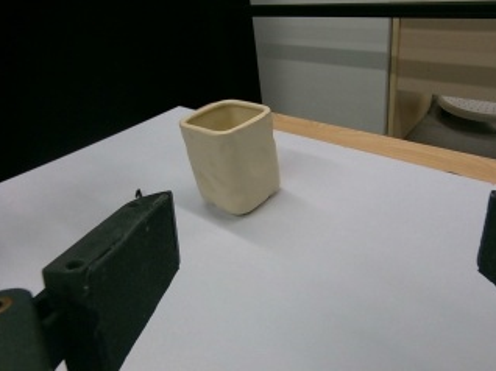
Edge to edge, the cup spans 95 millimeters.
Based on the photo, the length of the cup is estimated at 135 millimeters.
